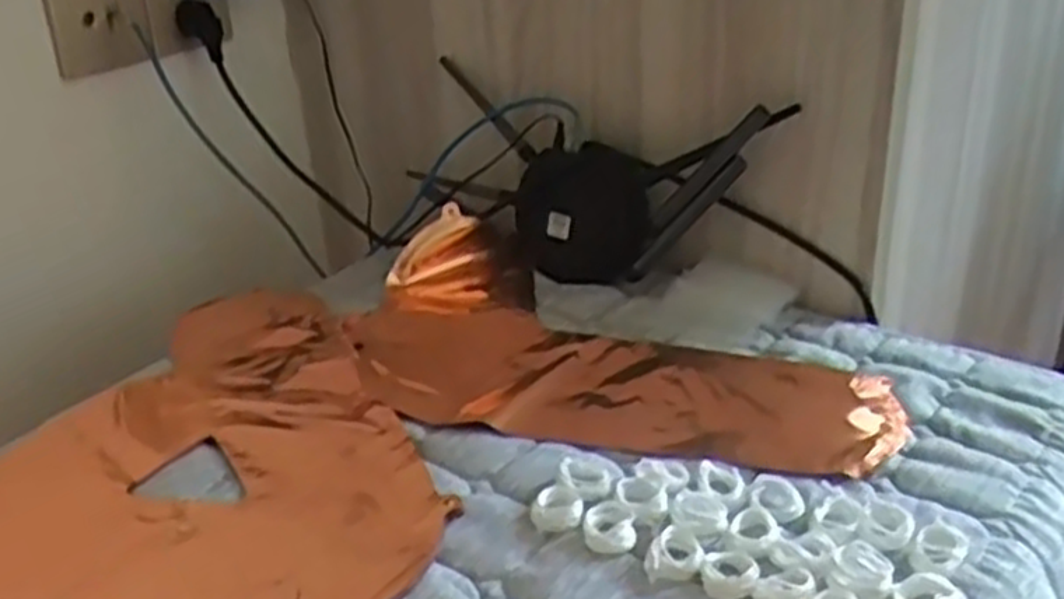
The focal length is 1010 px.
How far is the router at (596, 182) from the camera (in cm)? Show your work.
Opposite edges: (440, 61), (800, 111)
True size ≈ 29.5 cm
Apparent size = √((800 - 440)² + (111 - 61)²) = 363 px
Depth = focal length × true size / apparent size = 1010 × 29.5 / 363 = 82.1 cm
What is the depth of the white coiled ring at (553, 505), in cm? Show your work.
Opposite edges: (529, 509), (584, 509)
True size ≈ 3.0 cm
Apparent size = 584 - 529 = 55 px
Depth = focal length × true size / apparent size = 1010 × 3.0 / 55 = 55.1 cm
